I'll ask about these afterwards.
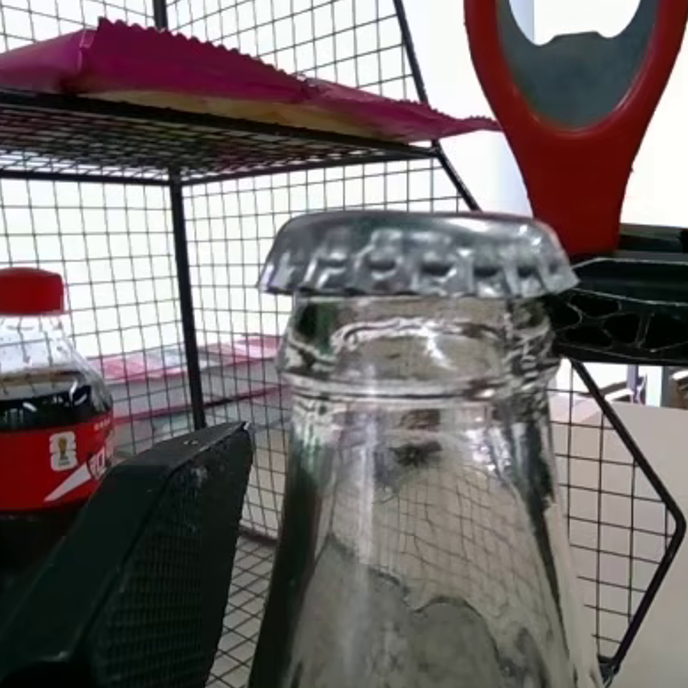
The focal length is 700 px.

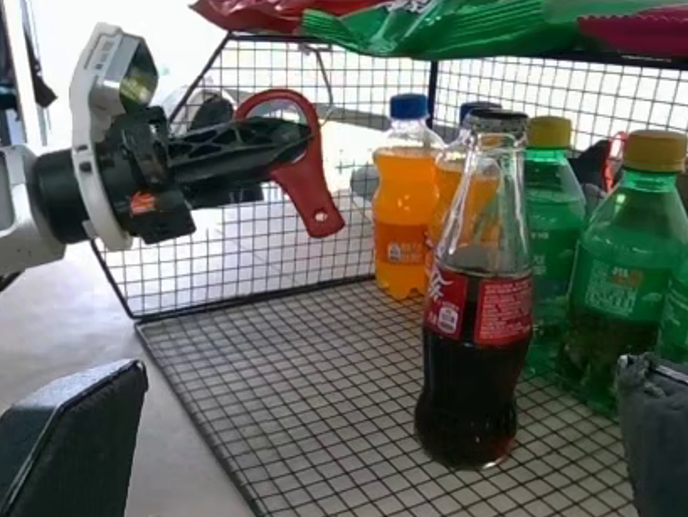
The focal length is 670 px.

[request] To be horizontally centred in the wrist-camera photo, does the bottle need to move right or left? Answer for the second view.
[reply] left
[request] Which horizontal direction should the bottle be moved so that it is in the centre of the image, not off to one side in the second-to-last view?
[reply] right
